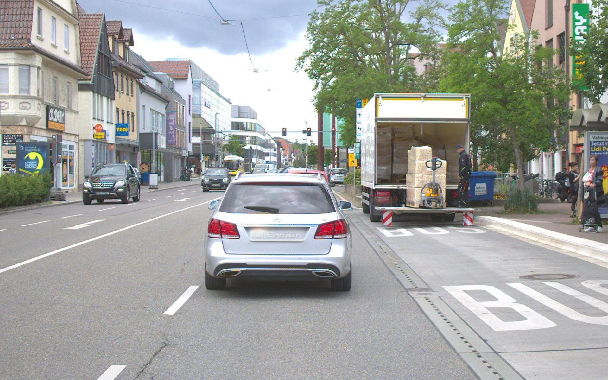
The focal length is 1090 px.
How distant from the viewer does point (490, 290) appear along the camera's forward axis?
13.9m

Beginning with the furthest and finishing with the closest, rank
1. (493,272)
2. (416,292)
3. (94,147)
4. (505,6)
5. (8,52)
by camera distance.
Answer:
1. (94,147)
2. (8,52)
3. (505,6)
4. (493,272)
5. (416,292)

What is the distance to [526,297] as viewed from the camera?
12.9 meters

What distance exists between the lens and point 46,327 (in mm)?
10354

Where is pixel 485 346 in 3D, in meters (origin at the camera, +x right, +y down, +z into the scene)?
(1.63, 1.42, 9.67)

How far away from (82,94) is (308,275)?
52793mm

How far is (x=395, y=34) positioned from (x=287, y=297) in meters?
68.1

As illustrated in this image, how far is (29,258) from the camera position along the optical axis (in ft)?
57.7

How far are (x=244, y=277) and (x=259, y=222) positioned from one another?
66cm

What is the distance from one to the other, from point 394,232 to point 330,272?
45.9 feet

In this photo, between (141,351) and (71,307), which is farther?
(71,307)

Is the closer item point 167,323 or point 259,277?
point 167,323

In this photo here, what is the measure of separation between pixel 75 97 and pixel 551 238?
4384 cm

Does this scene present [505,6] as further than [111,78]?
No

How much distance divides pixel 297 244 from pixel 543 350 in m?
3.66

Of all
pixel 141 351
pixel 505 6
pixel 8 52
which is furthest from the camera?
pixel 8 52

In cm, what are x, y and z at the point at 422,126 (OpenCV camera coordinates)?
(386, -190, 3473)

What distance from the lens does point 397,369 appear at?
334 inches

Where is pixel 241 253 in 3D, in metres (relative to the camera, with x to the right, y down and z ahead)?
(-0.70, 0.76, 12.38)

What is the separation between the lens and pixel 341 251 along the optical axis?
12.4 meters

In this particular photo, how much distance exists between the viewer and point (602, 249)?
58.2ft

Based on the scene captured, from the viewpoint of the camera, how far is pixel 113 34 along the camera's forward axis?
238ft

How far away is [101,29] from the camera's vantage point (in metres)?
71.7
